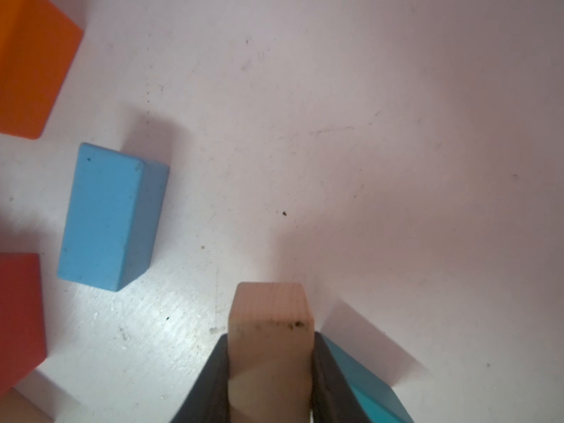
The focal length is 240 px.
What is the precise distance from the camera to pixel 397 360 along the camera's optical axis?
0.146 metres

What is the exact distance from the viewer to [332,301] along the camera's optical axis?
0.143m

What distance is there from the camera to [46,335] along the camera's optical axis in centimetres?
13.0

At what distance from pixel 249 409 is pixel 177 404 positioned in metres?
0.094

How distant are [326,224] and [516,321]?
134 mm

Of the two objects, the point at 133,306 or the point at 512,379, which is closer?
the point at 133,306

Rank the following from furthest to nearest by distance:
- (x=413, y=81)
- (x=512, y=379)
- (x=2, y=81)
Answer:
1. (x=512, y=379)
2. (x=413, y=81)
3. (x=2, y=81)

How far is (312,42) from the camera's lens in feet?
0.415

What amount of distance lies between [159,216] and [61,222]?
0.053 m

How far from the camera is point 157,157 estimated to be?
0.123 meters

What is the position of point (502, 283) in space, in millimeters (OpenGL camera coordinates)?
(134, -41, -150)

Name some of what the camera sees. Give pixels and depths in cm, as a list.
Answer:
- teal wedge [360,381]: 12.6 cm
- blue brick [106,216]: 10.4 cm

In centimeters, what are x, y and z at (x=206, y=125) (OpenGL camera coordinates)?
(-4.0, 4.3, -12.5)

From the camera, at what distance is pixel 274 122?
0.421 ft

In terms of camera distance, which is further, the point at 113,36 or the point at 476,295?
the point at 476,295

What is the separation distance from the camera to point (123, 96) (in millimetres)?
120

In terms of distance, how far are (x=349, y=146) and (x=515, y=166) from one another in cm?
10.0

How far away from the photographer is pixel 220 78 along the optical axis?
0.405 feet
